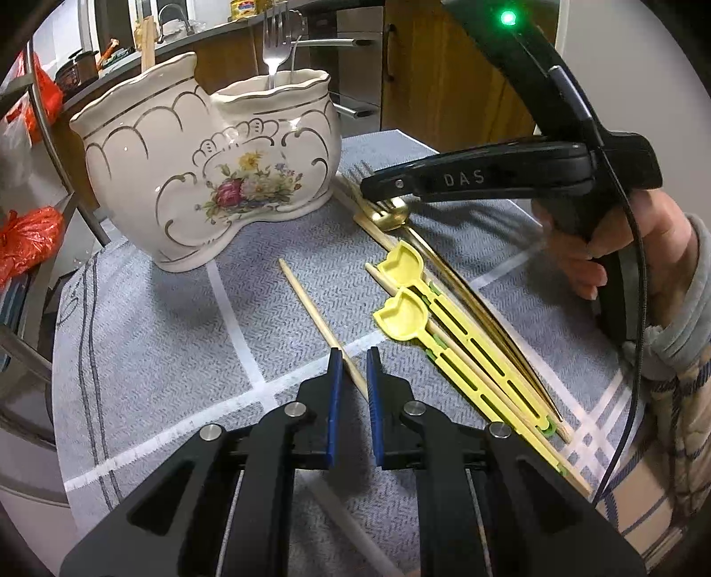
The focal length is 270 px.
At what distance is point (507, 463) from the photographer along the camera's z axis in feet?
0.166

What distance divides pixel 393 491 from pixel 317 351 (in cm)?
7.8

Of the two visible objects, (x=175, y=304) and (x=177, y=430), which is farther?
(x=175, y=304)

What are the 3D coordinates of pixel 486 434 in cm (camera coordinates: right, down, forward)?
(3.8, 4.1, 6.4)

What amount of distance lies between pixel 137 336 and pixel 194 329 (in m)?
0.048

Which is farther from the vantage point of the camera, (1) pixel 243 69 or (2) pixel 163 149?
(1) pixel 243 69

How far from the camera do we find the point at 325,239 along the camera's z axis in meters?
0.180

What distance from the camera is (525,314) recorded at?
0.144 metres

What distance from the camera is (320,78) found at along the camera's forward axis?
12.7 cm

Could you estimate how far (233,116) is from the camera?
4.76 inches

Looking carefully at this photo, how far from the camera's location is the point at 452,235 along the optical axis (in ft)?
0.598

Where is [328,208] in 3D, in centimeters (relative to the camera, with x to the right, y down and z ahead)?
(-1.8, -6.3, 20.0)

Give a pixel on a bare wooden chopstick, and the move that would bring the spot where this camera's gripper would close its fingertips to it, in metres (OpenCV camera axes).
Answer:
(318, 318), offset (-0.018, -0.021, 0.014)

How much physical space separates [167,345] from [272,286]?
0.076m

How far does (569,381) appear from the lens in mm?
116

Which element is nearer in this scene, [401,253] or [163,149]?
[163,149]

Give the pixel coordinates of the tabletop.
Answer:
(156, 355)

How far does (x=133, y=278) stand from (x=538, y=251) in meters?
0.315

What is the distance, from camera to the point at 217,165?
0.128 m

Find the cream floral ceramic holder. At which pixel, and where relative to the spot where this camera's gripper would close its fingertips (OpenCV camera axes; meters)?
[213, 178], offset (-0.078, -0.099, 0.000)
